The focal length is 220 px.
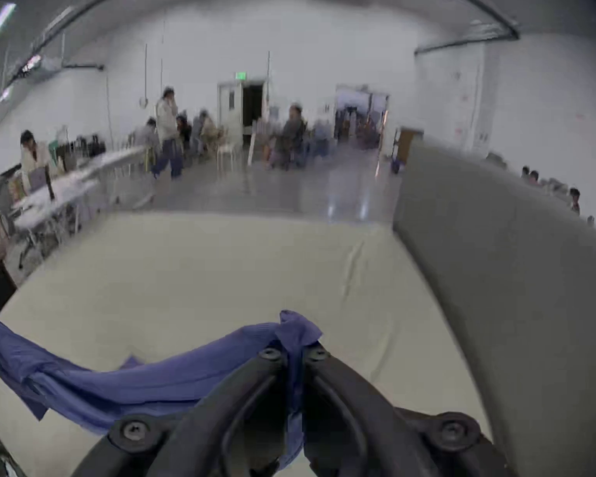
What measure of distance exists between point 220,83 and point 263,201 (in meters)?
5.19

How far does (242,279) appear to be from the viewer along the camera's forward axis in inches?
30.41

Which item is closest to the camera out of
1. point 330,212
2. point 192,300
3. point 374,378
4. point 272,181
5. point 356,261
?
point 374,378

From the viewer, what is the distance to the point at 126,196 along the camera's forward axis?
9.469 ft

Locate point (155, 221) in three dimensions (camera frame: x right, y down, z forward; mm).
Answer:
(-840, -108, 1123)

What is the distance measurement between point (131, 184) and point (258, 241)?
159.27 inches

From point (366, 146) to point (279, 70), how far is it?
3499mm

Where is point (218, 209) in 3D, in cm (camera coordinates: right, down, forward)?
(-94.3, -34.5, 251.3)

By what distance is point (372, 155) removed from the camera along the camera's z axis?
21.499 feet

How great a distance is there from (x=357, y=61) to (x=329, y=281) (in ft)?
22.93

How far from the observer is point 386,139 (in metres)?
6.25

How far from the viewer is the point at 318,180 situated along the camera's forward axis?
3.72 m

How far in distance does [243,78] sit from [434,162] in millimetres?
6623

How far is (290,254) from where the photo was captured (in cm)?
92.1

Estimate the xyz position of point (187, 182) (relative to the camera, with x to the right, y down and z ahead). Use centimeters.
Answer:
(-191.3, -98.4, 343.6)

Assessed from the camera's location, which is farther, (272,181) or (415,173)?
(272,181)

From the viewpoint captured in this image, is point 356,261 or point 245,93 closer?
point 356,261

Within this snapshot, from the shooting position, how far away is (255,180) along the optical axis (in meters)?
3.55

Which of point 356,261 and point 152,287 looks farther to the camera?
point 356,261

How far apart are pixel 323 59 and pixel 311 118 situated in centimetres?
191.3

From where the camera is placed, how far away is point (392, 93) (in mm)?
5429

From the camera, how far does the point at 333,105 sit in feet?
18.81

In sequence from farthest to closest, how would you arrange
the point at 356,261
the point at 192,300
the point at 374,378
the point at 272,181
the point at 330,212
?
1. the point at 272,181
2. the point at 330,212
3. the point at 356,261
4. the point at 192,300
5. the point at 374,378
